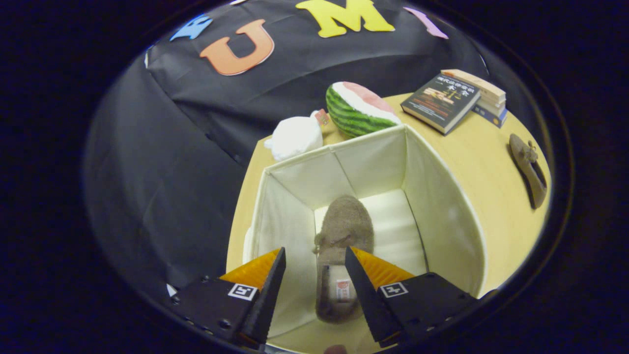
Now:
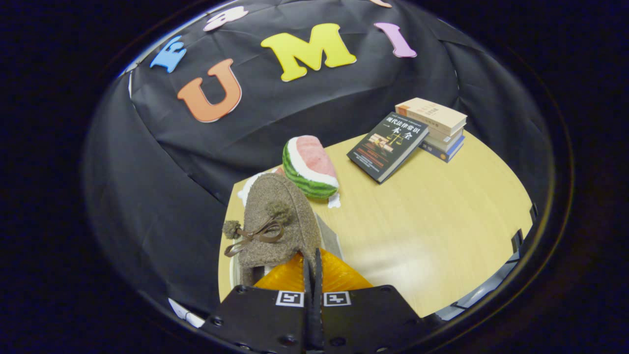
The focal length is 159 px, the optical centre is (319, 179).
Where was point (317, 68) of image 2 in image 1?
[357, 29]
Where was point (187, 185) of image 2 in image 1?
[202, 147]
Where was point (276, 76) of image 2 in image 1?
[313, 33]
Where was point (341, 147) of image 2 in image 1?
[387, 102]
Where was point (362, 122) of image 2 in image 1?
[405, 82]
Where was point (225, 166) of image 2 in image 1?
[248, 121]
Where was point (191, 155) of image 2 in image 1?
[209, 114]
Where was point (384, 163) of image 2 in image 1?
[448, 113]
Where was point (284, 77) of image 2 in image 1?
[322, 34]
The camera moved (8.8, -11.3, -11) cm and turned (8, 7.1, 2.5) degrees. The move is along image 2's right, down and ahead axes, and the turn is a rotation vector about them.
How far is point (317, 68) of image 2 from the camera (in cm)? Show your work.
Match in image 1: (357, 29)
Lens distortion: too large to triangulate
Depth ≈ 50.6 cm
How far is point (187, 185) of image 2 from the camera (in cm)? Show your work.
Match in image 1: (202, 147)
Lens distortion: too large to triangulate
Depth ≈ 67.5 cm
